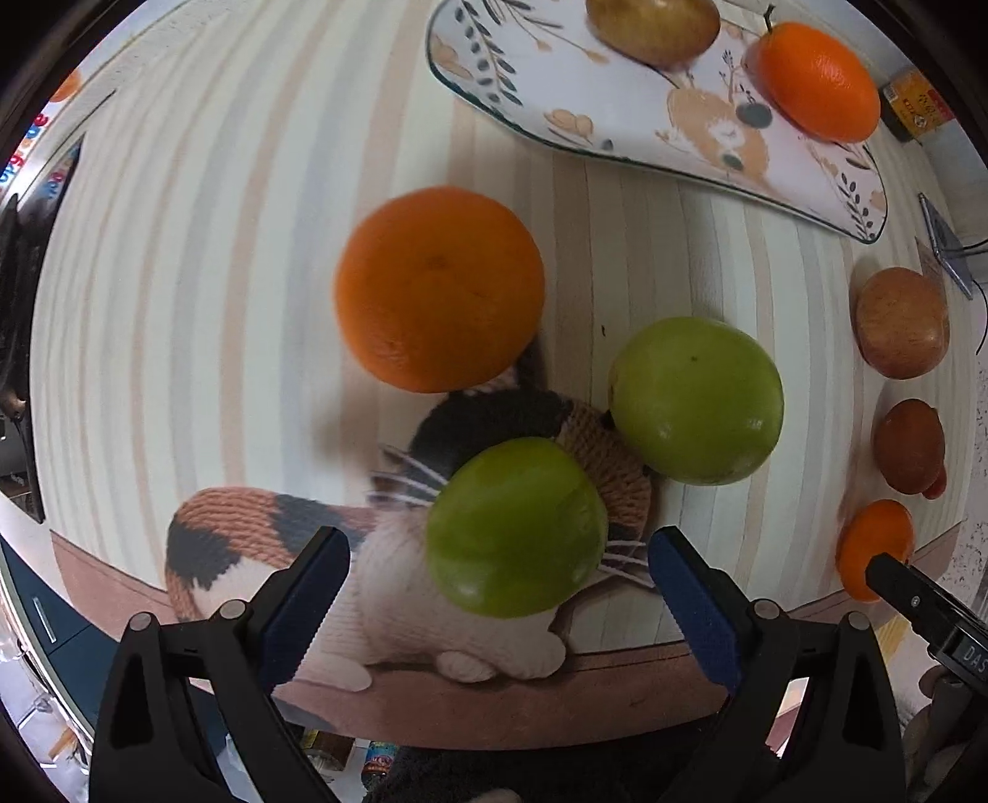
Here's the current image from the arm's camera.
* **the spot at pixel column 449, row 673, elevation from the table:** 0.0 centimetres
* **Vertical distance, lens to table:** 13.7 centimetres
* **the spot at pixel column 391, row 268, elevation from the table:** 4.9 centimetres
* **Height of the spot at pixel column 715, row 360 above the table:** 4.6 centimetres
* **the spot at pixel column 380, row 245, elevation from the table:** 4.7 centimetres
